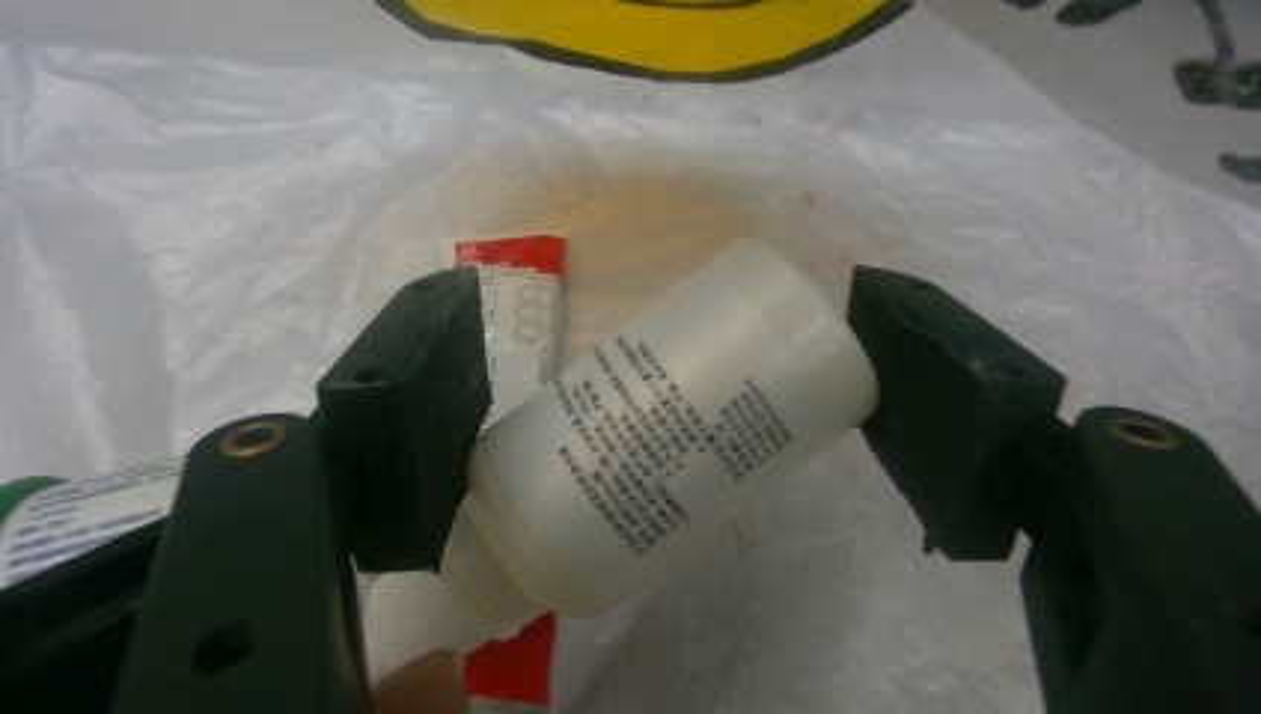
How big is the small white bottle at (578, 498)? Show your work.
Physical size ≈ 7.8 cm
Endpoints: (385, 647), (829, 307)
Size in pixels = √((829 − 385)² + (647 − 307)²) = 559 px
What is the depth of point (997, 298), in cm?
17.5
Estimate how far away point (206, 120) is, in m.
0.186
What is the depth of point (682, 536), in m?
0.086
